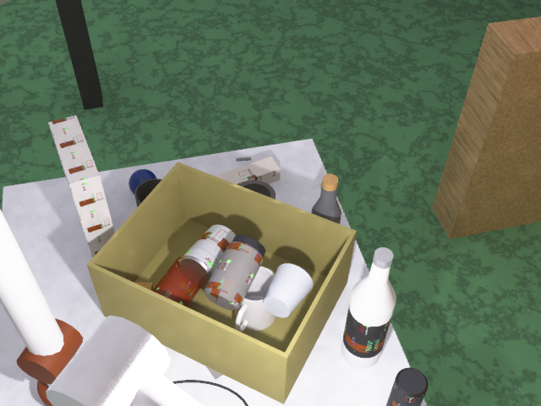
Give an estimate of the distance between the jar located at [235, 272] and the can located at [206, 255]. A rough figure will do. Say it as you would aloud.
Ninety-three millimetres
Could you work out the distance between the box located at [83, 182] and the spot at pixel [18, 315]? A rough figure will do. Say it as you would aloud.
Two hundred seventy-seven millimetres
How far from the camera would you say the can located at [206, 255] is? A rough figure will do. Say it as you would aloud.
One thousand one hundred eighty-four millimetres
